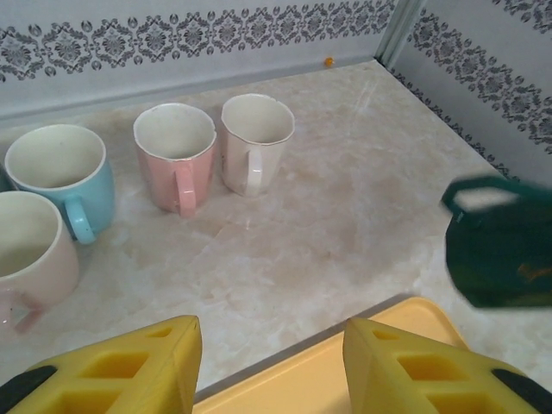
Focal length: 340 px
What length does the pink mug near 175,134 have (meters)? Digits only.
0.124
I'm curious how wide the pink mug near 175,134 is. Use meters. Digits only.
0.073
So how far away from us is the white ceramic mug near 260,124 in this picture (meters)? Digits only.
0.415
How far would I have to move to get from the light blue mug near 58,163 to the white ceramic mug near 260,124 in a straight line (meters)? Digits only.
0.223
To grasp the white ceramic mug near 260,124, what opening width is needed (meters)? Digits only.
0.070
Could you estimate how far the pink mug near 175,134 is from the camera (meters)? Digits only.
0.378
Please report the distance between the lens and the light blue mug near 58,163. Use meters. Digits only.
0.340
